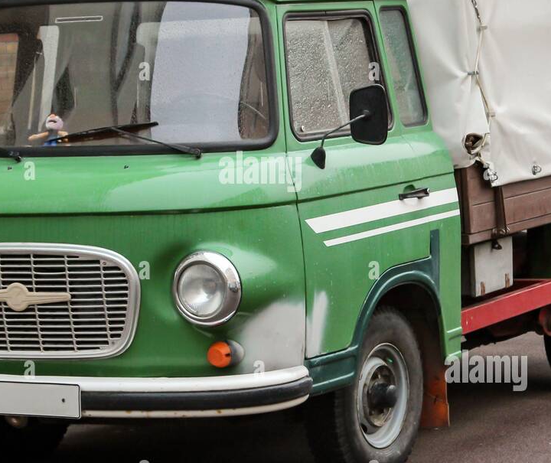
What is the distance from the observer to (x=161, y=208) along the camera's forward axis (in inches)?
256

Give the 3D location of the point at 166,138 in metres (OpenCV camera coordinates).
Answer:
(-0.42, -0.36, 6.82)

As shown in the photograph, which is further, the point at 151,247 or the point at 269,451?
the point at 269,451

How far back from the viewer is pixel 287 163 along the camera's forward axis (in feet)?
22.4

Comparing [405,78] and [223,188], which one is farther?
[405,78]

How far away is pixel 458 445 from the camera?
27.3 ft

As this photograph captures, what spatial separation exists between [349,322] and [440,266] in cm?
91

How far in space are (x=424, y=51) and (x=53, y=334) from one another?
95.2 inches

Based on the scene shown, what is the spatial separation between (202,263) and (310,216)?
1.88 ft

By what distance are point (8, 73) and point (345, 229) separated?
1548mm

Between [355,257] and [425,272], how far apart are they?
655 millimetres

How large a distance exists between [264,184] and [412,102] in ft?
4.59

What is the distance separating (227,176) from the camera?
6.66 m

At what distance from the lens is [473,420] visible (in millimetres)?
8945

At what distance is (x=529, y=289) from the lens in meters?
8.84

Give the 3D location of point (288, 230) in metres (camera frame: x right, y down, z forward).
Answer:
(0.05, 0.00, 6.70)

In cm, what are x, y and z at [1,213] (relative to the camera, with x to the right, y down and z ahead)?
(-103, -7, 664)

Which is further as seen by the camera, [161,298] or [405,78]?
[405,78]

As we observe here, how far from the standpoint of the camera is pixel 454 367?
9.82m

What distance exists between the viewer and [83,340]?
6606 millimetres

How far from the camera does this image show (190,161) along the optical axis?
6.71 m
